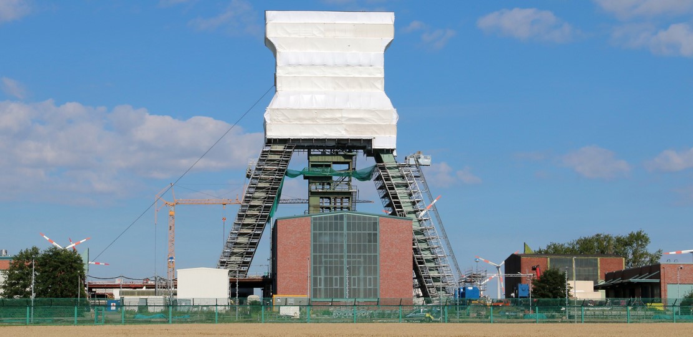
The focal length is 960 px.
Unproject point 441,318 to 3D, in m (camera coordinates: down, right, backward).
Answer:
(11.72, 7.39, -74.75)

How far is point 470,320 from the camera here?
74375mm

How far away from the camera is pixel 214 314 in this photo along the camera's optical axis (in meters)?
72.8

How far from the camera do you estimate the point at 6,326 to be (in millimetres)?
66875

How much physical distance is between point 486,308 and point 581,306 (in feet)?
23.8

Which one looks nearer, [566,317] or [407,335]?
[407,335]

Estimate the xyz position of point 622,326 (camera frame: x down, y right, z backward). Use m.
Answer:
(11.25, 19.69, -68.31)

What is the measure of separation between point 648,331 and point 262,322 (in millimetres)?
27822

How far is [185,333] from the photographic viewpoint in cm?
5819

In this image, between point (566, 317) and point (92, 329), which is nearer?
point (92, 329)

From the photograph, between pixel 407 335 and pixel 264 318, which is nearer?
pixel 407 335

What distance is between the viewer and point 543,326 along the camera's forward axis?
6656cm

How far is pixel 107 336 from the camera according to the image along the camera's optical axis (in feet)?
182

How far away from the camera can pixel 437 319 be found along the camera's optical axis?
75125 millimetres

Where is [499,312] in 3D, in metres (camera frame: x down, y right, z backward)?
(11.12, 11.80, -74.00)

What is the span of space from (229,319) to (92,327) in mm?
11229

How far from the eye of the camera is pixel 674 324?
70.1m

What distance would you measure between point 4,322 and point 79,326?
583 centimetres

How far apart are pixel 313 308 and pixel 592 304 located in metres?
22.7

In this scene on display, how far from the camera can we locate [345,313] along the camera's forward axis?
2963 inches

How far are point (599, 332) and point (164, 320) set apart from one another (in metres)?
32.0
